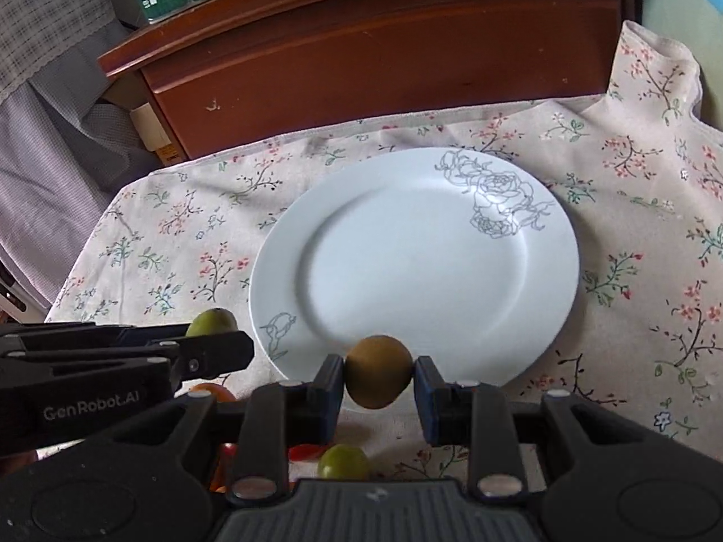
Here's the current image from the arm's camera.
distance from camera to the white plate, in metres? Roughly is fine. 0.26 metres
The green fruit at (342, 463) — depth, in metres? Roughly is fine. 0.17 metres
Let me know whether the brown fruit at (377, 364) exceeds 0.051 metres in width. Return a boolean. false
